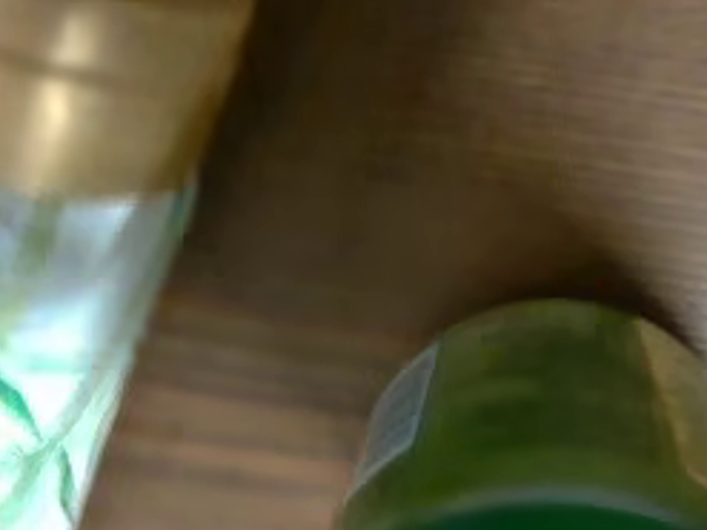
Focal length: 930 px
1. Is the camera more than 15 cm away from point <1, 207>? Yes or no?
No.
2. What's the z-distance of point <61, 250> from the camera? Use centimetres.
12.4 cm.
3. Estimate the real-world distance between point <150, 287> and point <599, 339>. Use centimetres.
6.8 cm.
4. Let me know the depth of point <150, 287>. Use centimetres.
14.6 cm.
5. How far into the scene is point <356, 50>, counting from the camera? Use centimetres.
15.0 cm.
6. How do point <599, 339> and point <221, 127> compare, which is closer to the camera?
Point <599, 339>.
7. Camera distance of point <64, 442>? Use centimetres.
15.2 cm.
